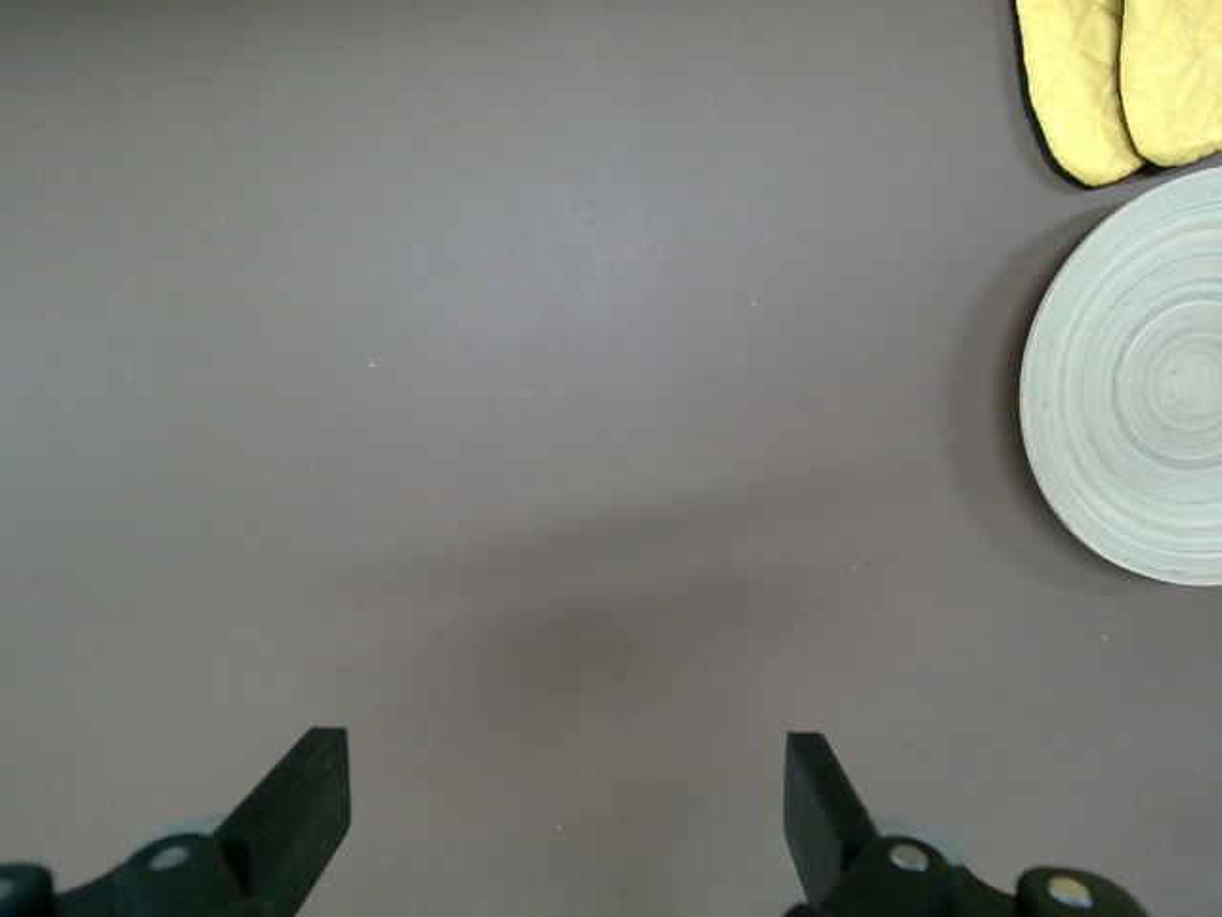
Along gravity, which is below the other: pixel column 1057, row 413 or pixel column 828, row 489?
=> pixel column 828, row 489
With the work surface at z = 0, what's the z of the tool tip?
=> 391 millimeters
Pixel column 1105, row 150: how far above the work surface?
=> 16 millimeters
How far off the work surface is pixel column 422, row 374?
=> 0 millimeters
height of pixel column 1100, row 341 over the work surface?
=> 21 millimeters
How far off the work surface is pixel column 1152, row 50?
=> 30 millimeters
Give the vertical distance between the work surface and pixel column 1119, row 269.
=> 24 millimeters
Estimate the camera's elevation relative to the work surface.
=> 546 millimeters
